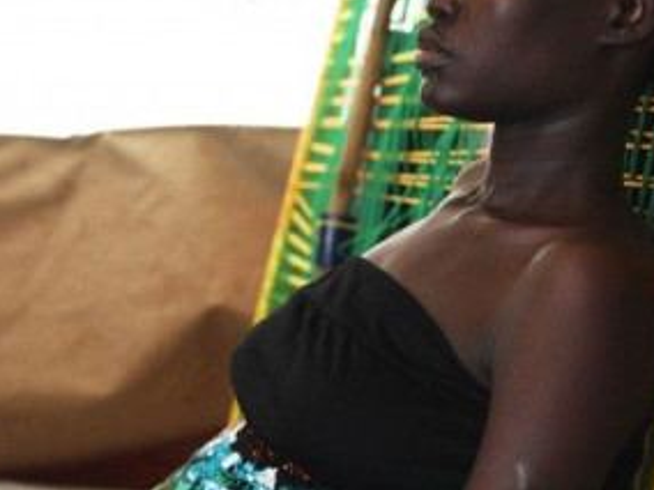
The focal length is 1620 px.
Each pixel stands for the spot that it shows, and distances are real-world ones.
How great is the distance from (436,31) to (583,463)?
1.16ft

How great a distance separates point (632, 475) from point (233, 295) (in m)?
2.17

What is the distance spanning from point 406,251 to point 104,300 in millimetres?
2168

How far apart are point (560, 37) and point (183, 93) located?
7.21ft

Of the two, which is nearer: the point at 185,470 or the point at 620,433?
the point at 620,433

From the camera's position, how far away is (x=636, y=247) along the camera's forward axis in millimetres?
1177

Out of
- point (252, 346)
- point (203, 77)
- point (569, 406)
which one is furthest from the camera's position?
point (203, 77)

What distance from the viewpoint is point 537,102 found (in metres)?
1.22

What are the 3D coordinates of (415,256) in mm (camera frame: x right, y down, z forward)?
(67, 9, 1236)

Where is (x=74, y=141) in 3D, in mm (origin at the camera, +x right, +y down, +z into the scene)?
(-523, -215, 3363)

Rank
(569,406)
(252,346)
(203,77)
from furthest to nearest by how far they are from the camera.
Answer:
(203,77) > (252,346) > (569,406)

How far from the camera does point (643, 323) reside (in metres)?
1.10

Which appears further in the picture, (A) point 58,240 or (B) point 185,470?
(A) point 58,240

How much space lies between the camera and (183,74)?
334 cm

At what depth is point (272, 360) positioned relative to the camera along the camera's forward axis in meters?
1.22

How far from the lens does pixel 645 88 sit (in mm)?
1310

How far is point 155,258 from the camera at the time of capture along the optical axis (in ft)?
11.0

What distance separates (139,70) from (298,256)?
1.26 m

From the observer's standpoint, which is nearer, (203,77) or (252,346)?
(252,346)

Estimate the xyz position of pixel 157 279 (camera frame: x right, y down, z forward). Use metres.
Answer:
(-0.35, 0.07, 3.35)

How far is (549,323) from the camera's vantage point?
1075 mm

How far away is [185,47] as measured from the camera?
10.9 feet

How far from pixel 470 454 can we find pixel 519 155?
25 centimetres
